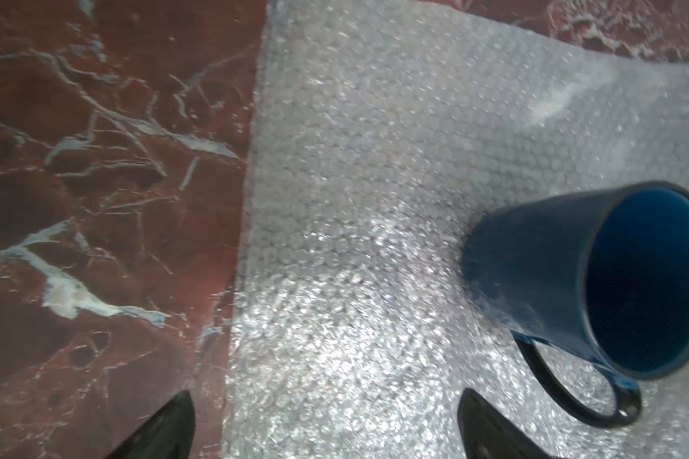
**distance gripper fingertips→the bubble wrap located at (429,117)? Round it. Tell me briefly.**
Something like 19 cm.

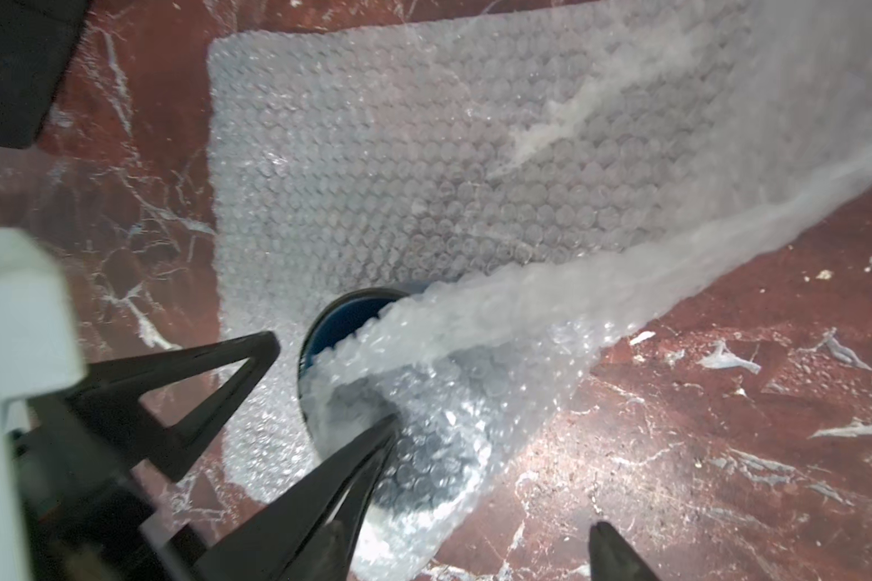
**distance gripper fingertips→the bubble wrap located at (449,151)? Round it. Tell me briefly.**
Something like 18 cm.

